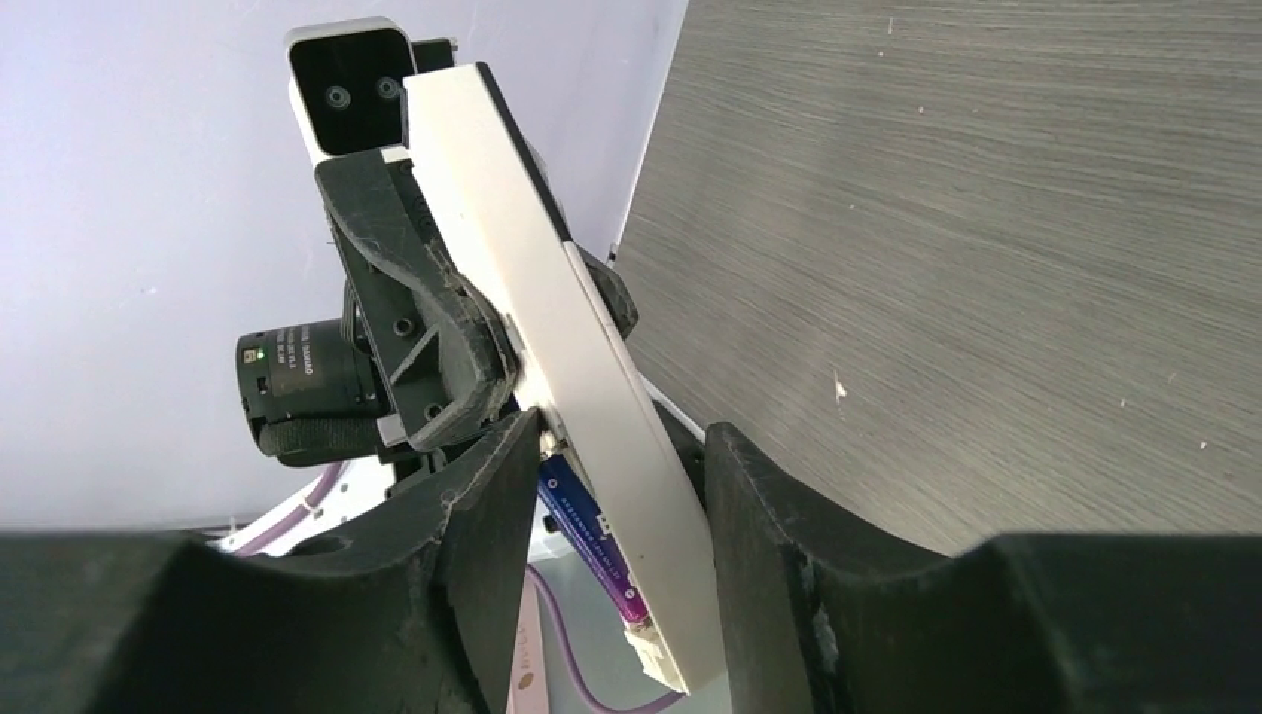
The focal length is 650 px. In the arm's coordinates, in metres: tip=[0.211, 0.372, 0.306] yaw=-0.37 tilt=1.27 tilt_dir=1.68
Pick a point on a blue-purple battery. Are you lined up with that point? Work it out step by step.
Blue-purple battery: at (587, 537)
Spot straight below the gripper: (1124, 439)
Gap right in the picture: about -0.001 m
Gap up in the picture: about -0.023 m
Picture right, in the arm's axes = (cos(yaw), sin(yaw)) = (cos(-0.37), sin(-0.37)) = (0.932, -0.362)
Picture up, in the arm's axes = (-sin(yaw), cos(yaw)) = (0.362, 0.932)
Move = gap right * picture right + gap up * picture up = -0.001 * (0.932, -0.362) + (-0.023) * (0.362, 0.932) = (-0.009, -0.021) m
Goal = tip + move = (0.211, 0.372) + (-0.009, -0.021) = (0.202, 0.351) m
Length of the move = sqrt((-0.009)^2 + (-0.021)^2) = 0.023 m
Lined up (within 0.02 m)? 0.023 >= 0.02, so no
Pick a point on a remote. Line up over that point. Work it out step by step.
Remote: at (573, 357)
Spot straight below the gripper: (1124, 439)
Gap right in the picture: about 0.004 m
Gap up in the picture: about 0.015 m
Picture right, in the arm's axes = (cos(yaw), sin(yaw)) = (cos(-0.37), sin(-0.37)) = (0.932, -0.362)
Picture up, in the arm's axes = (-sin(yaw), cos(yaw)) = (0.362, 0.932)
Move = gap right * picture right + gap up * picture up = 0.004 * (0.932, -0.362) + 0.015 * (0.362, 0.932) = (0.009, 0.013) m
Goal = tip + move = (0.211, 0.372) + (0.009, 0.013) = (0.220, 0.385) m
Length of the move = sqrt(0.009^2 + 0.013^2) = 0.016 m
Lined up before moving (within 0.02 m)? 0.016 < 0.02, so yes
